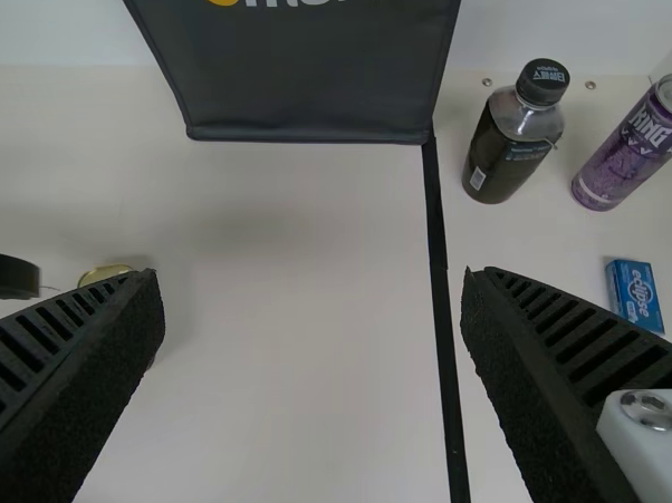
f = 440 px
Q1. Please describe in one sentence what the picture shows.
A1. Two black gripper fingers extend over a white surface with a dark-capped bottle, a can and a small packet on the right, a partly hidden gold-coloured object on the left, and a dark panel at the top.

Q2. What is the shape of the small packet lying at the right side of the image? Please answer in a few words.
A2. Rectangular box

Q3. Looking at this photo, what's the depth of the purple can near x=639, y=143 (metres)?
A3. 0.404

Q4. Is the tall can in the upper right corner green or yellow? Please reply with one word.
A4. Purple

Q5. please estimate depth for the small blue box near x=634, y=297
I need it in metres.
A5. 0.437

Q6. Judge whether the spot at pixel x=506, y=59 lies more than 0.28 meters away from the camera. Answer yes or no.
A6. Yes

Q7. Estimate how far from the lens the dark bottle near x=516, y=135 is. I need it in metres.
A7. 0.397

